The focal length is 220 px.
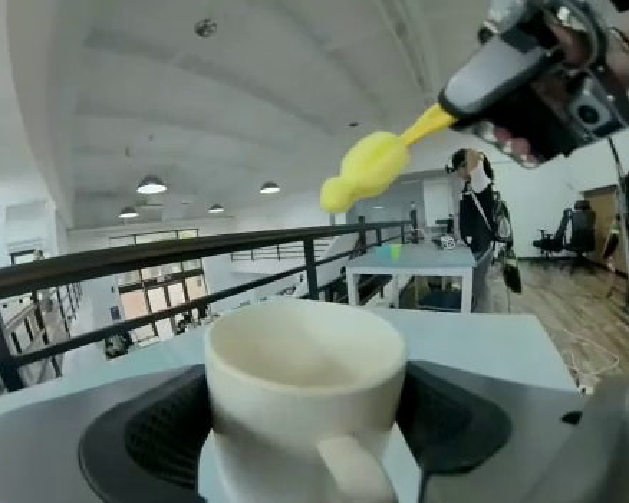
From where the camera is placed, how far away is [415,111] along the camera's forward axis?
4.279 metres

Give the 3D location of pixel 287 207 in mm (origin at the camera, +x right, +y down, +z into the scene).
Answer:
(-770, -1286, 6221)

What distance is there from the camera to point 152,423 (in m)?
0.044

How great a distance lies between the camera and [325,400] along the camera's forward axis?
2.08 inches

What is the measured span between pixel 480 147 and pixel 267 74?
4.386 metres

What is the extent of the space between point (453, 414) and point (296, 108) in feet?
15.986

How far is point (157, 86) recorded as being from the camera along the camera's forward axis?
236.1cm

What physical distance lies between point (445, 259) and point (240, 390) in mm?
1416

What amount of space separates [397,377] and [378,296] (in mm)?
2574

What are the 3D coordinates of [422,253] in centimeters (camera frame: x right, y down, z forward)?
(77.6, 1.1, 146.4)

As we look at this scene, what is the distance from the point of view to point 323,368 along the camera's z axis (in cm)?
9.7

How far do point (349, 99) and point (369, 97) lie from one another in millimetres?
399

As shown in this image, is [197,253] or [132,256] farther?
[197,253]

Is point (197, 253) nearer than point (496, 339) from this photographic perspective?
No

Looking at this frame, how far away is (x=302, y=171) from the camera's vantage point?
5.788 metres

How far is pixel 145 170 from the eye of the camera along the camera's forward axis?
14.338ft

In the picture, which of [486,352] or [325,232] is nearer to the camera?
[486,352]

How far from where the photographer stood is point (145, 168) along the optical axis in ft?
14.188

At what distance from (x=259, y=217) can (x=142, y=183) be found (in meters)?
3.861

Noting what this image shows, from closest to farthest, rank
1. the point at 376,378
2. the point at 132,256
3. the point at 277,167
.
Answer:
the point at 376,378 → the point at 132,256 → the point at 277,167

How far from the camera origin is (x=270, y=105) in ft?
12.012

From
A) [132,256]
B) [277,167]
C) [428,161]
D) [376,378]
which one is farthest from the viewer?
[277,167]

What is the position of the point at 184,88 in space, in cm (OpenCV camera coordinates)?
(-199.7, -259.2, 262.1)
